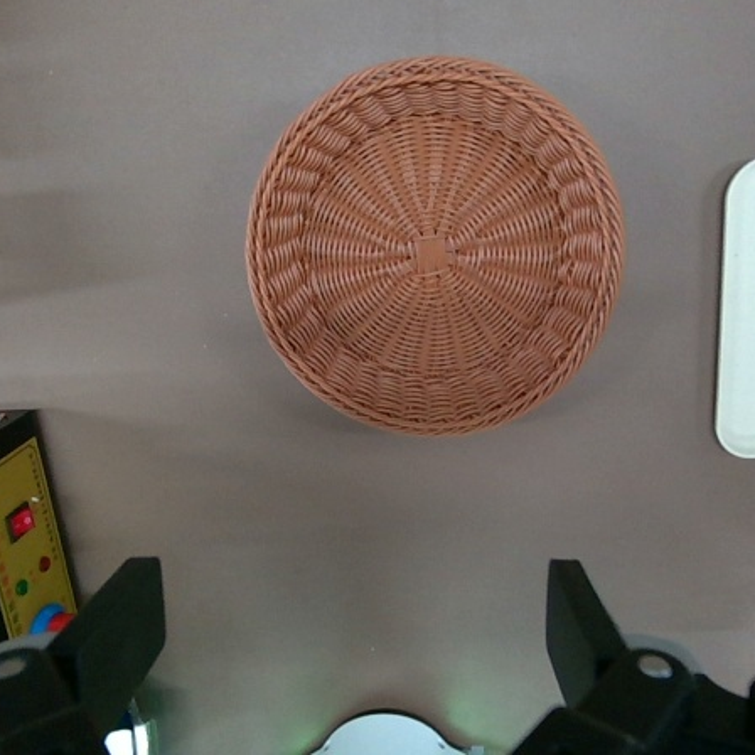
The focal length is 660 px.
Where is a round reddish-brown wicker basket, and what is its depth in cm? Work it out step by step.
Pixel: (435, 224)
Endpoints: (435, 58), (435, 433)
Apparent size = 433 − 58 = 375 px
Physical size ≈ 29.1 cm
Depth = focal length × physical size / apparent size = 660 × 29.1 / 375 = 51.2 cm
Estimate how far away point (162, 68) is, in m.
0.528
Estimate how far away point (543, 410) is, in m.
0.602
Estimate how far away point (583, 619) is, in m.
0.119
